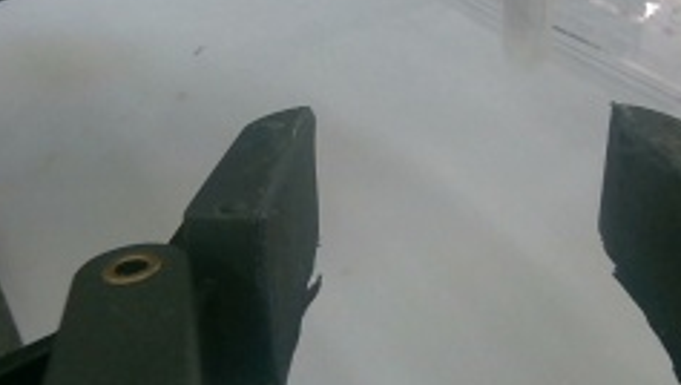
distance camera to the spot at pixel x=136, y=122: 32cm
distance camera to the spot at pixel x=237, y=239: 8cm
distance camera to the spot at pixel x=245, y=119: 31cm
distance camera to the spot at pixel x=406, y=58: 33cm
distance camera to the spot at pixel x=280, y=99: 32cm
